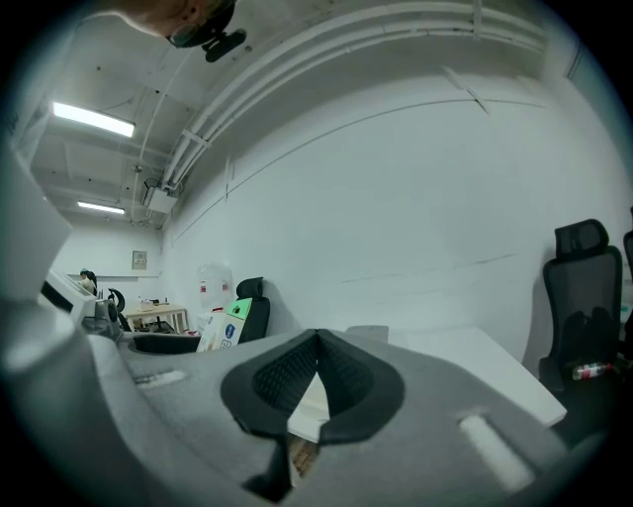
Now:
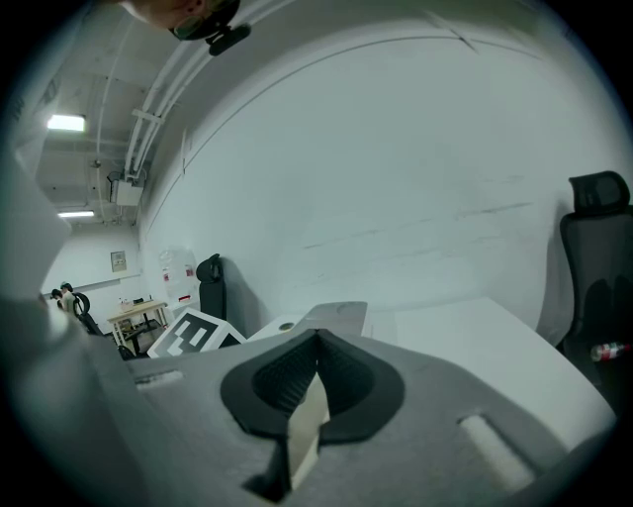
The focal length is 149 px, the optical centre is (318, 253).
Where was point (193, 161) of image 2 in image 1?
[237, 189]
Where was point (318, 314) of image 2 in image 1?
[354, 332]
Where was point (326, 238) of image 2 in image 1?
[360, 276]
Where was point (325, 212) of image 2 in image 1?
[360, 257]
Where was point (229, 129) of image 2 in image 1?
[277, 170]
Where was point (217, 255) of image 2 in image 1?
[261, 278]
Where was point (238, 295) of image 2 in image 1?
[276, 314]
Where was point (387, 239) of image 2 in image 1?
[404, 281]
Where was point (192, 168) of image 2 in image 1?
[236, 195]
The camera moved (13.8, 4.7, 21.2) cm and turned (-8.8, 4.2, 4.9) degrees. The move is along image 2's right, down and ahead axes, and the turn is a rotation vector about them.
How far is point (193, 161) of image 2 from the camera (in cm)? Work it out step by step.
In image 1: (237, 189)
Lens distortion: too large to triangulate
Depth ~ 101.5 cm
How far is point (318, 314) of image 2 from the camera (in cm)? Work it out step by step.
In image 1: (354, 332)
Lens distortion: too large to triangulate
Depth ~ 46.0 cm
